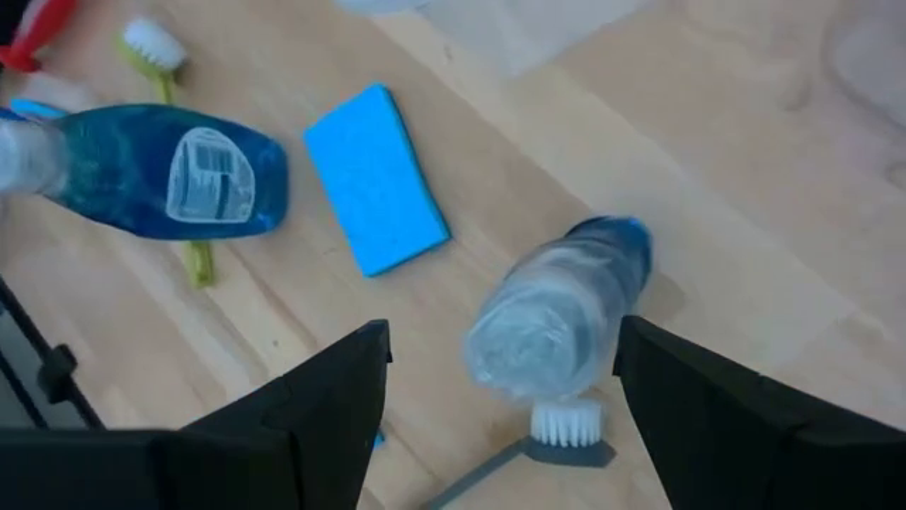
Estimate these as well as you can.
If the blue sponge @ (357, 140)'s image x-coordinate (increasing rightward) were mistakenly reported using the bottle @ (162, 170)'s, would the value be too small or too large? -> Too small
If the bottle @ (162, 170) tows the blue sponge @ (357, 140) behind it, which way is the pair heading in the image, right or left? -> Left
